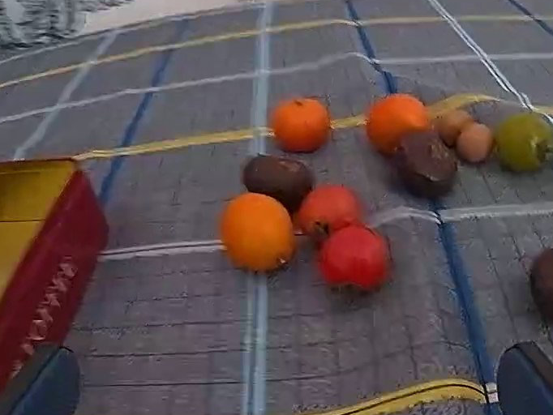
Would the left-right distance between the small red fruit at (353, 258) and the orange at (258, 239) start shrinking if the small red fruit at (353, 258) rolled toward the left of the picture?

yes

If this photo were flipped top-to-bottom, which side of the small red fruit at (353, 258) would the orange at (258, 239) be on: left or right?

left

